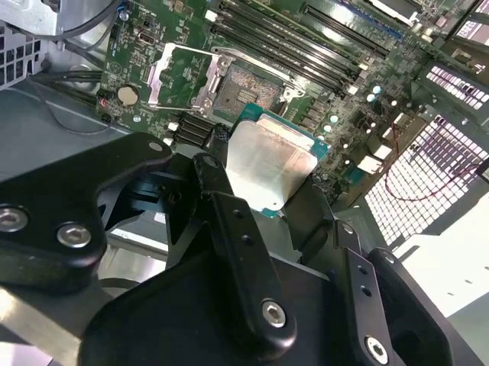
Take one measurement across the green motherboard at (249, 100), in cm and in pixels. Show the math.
True span ≈ 31.9 cm
Edge pixels: (99, 100), (410, 100)
Apparent span = 410 - 99 = 311 px
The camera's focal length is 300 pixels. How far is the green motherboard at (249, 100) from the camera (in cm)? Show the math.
Distance from the camera = focal length * true span / apparent span = 300 * 31.9 / 311 = 30.8 cm
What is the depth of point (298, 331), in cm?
6.8
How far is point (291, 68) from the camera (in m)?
0.29
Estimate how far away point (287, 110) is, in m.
0.32
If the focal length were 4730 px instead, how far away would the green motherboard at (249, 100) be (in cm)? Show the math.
Distance from the camera = focal length * true span / apparent span = 4730 * 31.9 / 311 = 485.2 cm
